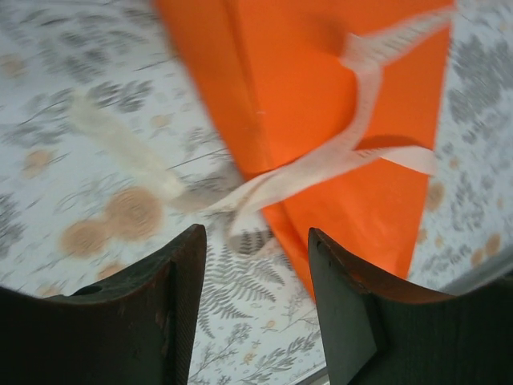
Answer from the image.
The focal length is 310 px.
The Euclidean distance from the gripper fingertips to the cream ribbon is 224 mm.
